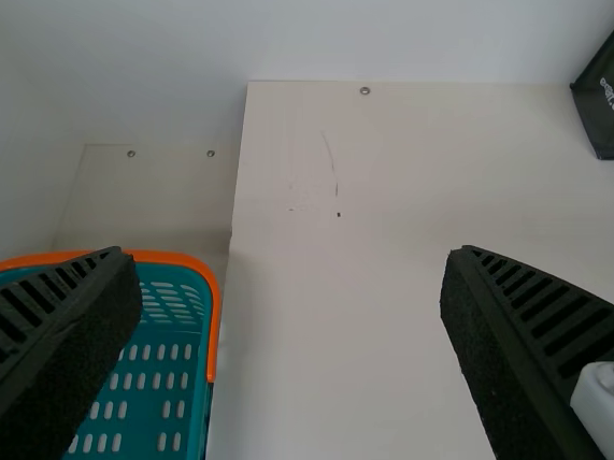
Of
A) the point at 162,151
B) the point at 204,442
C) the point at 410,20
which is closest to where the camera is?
the point at 204,442

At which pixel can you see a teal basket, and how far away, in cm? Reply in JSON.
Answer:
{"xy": [214, 329], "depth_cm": 37.9}

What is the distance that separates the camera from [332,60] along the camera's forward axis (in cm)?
58.7

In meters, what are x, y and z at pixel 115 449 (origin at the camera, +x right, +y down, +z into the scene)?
(-0.232, 0.267, 0.518)

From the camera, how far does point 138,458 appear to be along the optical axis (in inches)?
20.17

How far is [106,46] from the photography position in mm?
580

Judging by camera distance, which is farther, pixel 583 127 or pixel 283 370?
pixel 583 127

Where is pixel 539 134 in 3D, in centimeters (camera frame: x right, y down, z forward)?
(31.9, -13.1, 56.0)

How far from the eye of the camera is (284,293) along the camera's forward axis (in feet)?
1.52

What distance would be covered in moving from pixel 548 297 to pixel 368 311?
0.38 meters

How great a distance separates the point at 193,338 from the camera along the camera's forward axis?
582mm

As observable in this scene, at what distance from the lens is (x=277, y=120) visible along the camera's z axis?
0.58 metres

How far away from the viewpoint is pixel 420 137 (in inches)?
22.16

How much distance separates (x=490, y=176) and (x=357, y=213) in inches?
7.21

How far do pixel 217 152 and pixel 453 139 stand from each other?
40.5 cm

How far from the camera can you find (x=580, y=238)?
486 mm

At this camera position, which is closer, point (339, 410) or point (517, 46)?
point (339, 410)

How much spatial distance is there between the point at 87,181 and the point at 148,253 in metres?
0.38
